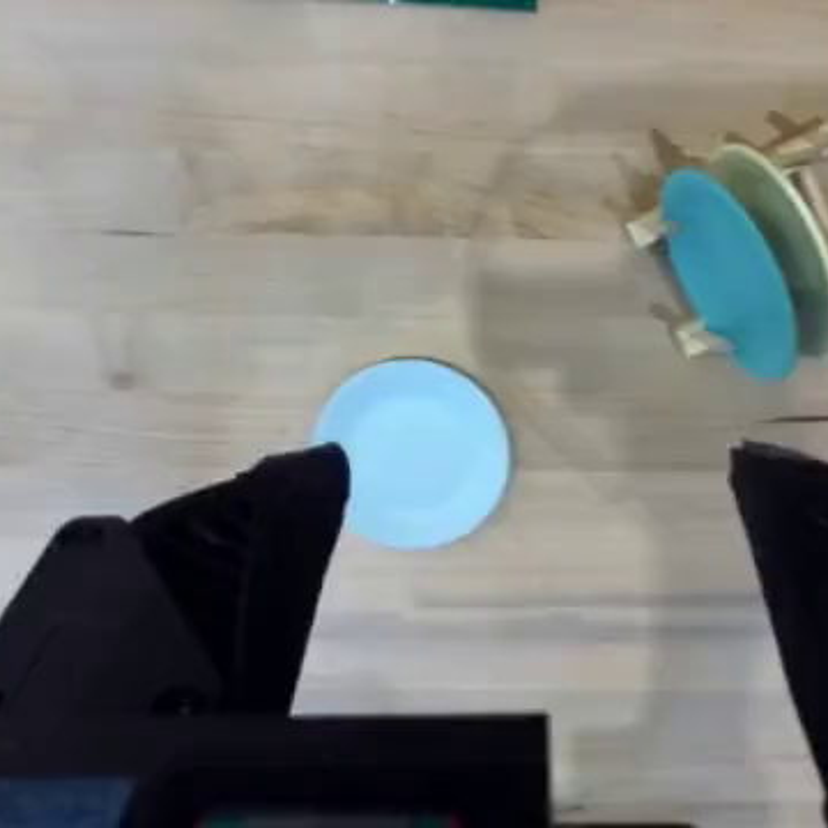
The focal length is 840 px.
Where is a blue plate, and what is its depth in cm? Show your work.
Position in the image: (410, 415)
Edges: (384, 363), (449, 540)
Apparent size = √((449 − 384)² + (540 − 363)²) = 189 px
Real size ≈ 11.2 cm
Distance = focal length × real size ÷ apparent size = 840 × 11.2 ÷ 189 = 49.8 cm
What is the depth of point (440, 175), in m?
0.465
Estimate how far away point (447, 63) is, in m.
0.452
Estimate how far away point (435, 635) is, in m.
0.525
